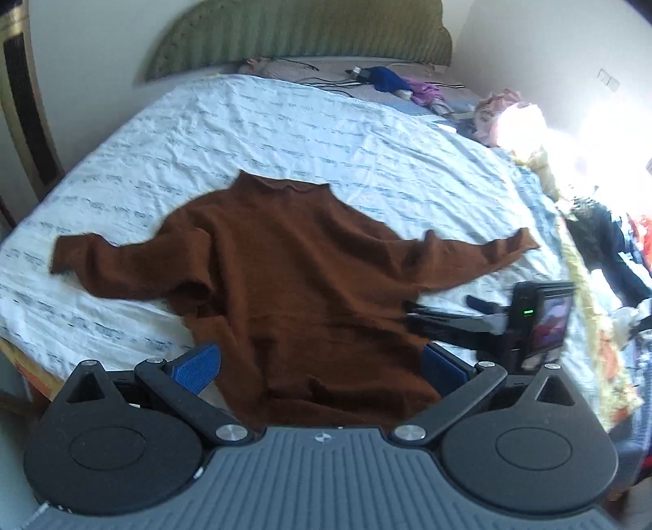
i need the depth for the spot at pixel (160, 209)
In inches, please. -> 17.3 inches
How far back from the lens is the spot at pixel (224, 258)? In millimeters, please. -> 397 millimeters
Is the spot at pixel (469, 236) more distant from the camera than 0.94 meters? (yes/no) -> No
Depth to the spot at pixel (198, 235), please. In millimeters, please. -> 393 millimeters
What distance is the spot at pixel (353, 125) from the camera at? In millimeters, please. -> 713 millimeters
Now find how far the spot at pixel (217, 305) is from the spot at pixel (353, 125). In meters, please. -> 0.588 meters
